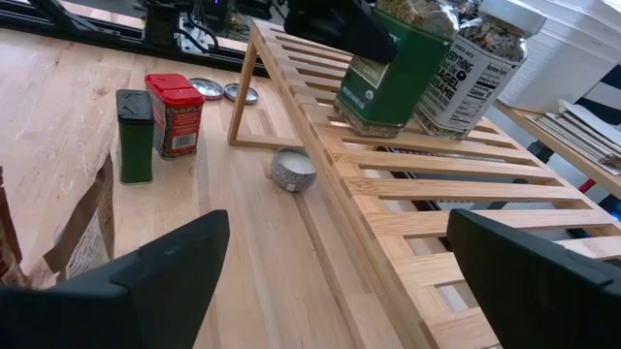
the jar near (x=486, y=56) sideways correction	4.5 inches right
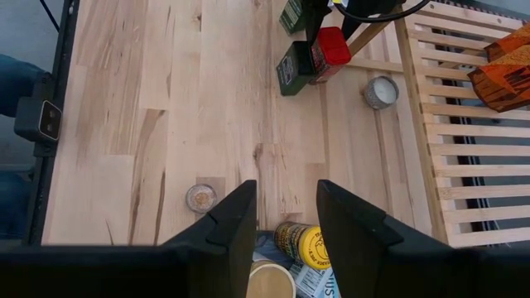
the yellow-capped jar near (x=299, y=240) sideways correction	1.3 inches right
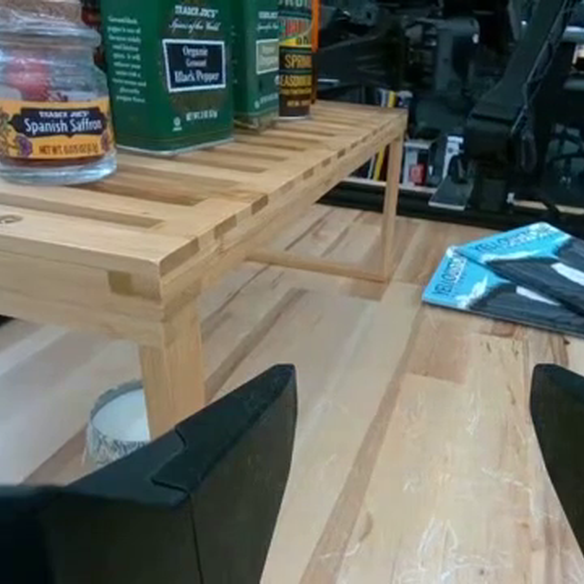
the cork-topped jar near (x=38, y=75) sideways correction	4.6 inches left
